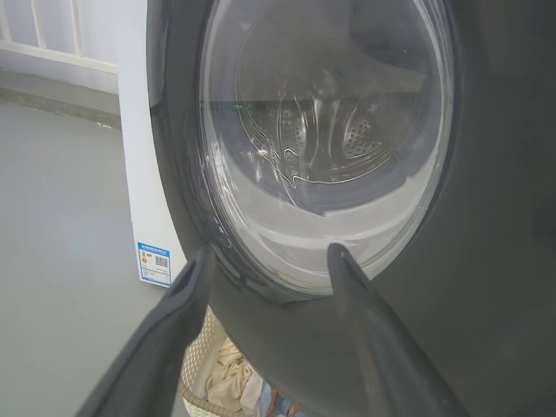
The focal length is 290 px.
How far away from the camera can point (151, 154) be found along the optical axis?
0.436 meters

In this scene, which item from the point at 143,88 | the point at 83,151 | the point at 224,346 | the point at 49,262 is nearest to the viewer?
the point at 143,88

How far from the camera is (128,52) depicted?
14.44 inches

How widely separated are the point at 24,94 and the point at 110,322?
113.2cm

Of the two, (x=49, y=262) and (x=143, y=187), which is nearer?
(x=143, y=187)

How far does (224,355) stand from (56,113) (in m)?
1.287

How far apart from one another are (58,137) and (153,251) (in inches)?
34.12

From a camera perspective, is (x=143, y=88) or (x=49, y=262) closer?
(x=143, y=88)

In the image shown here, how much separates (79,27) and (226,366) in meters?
1.265

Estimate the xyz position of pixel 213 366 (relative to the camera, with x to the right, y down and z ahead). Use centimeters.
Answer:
(-10.8, 26.5, 48.5)

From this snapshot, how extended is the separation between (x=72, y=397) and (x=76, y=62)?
1187mm

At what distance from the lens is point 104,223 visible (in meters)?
0.751

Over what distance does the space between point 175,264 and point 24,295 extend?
0.301 meters

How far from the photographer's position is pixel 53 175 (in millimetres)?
872

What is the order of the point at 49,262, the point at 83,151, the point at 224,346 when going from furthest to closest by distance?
the point at 83,151
the point at 49,262
the point at 224,346

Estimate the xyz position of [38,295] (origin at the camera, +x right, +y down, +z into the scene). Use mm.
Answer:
(-467, 171, 551)

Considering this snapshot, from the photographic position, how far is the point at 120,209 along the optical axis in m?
0.806

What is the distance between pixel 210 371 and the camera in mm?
479

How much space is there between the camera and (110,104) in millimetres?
1169

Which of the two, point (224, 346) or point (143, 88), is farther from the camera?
point (224, 346)

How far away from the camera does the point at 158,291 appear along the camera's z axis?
614 mm

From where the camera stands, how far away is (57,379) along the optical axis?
0.446 m

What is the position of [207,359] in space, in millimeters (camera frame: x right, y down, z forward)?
(-119, 255, 488)
